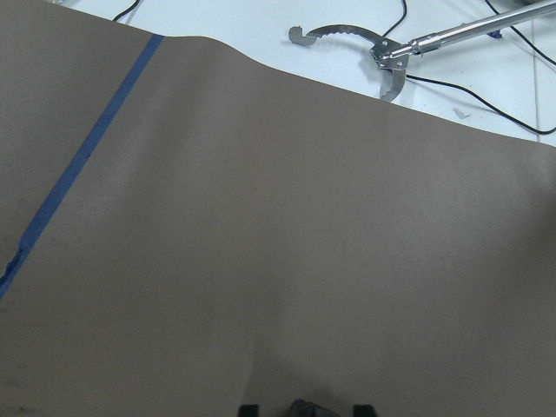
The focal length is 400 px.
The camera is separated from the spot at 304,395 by 23 cm.
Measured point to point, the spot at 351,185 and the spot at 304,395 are 14 cm apart.
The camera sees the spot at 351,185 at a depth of 29 cm.
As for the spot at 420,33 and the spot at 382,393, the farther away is the spot at 420,33.
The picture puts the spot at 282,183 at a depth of 29 cm.
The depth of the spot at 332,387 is 23 cm.
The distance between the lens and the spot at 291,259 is 26 cm.
